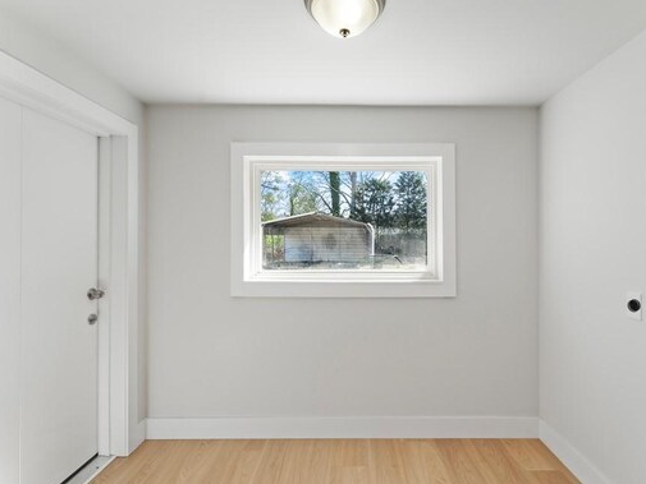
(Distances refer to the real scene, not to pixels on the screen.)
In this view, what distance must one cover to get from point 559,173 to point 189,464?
9.37ft

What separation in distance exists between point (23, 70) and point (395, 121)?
2.00 meters

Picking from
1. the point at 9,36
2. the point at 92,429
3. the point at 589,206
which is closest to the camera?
the point at 9,36

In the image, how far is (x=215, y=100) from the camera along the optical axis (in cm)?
270

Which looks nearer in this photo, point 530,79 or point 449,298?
point 530,79

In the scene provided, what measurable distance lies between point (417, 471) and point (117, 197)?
7.90 ft

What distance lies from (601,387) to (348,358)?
1.48 metres

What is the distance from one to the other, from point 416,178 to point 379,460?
6.16 ft

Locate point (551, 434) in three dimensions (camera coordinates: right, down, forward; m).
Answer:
(1.46, 1.23, 2.51)

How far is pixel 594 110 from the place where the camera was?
2.07 m

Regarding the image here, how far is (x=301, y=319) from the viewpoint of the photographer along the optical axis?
9.21 ft

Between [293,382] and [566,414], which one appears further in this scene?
[293,382]

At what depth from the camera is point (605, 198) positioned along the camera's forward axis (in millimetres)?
1985

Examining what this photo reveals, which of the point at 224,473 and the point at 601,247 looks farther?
the point at 224,473

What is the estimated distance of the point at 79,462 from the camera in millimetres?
2466

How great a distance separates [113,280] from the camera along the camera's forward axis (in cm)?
258

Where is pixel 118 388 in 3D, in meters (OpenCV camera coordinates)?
(-1.24, 0.90, 2.60)

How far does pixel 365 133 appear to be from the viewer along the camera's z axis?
2776 millimetres

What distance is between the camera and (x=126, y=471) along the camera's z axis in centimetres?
246

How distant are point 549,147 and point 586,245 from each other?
749mm

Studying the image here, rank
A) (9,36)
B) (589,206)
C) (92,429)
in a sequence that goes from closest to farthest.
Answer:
(9,36) → (589,206) → (92,429)

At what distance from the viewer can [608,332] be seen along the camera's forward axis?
77.2 inches

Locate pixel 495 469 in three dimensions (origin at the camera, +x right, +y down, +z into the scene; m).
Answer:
(1.01, 1.33, 2.33)
